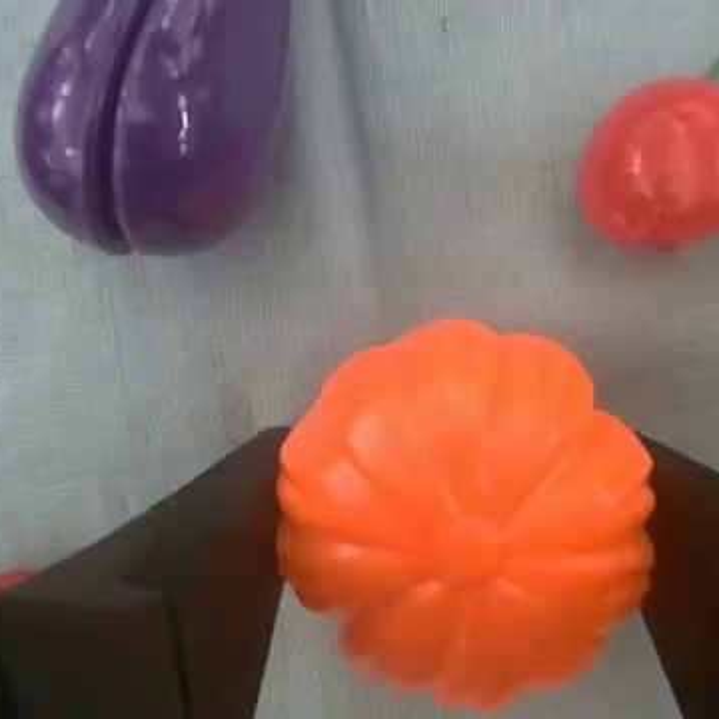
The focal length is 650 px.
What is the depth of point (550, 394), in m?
0.083
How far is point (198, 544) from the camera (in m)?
0.066
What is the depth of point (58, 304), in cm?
10.9
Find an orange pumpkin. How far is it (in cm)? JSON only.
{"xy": [460, 508], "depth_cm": 7.9}
